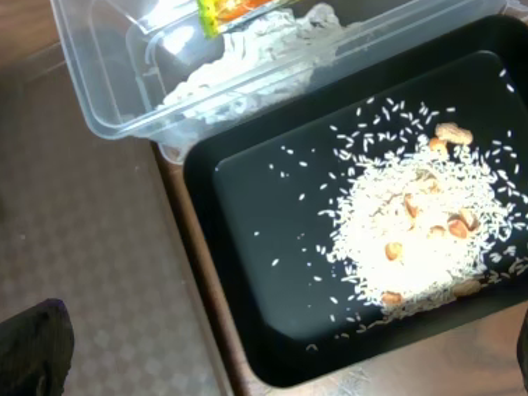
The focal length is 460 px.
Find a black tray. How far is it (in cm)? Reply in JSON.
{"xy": [463, 72], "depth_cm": 35.6}
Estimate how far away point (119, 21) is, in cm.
35.3
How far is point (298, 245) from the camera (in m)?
0.357
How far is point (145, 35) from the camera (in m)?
0.374
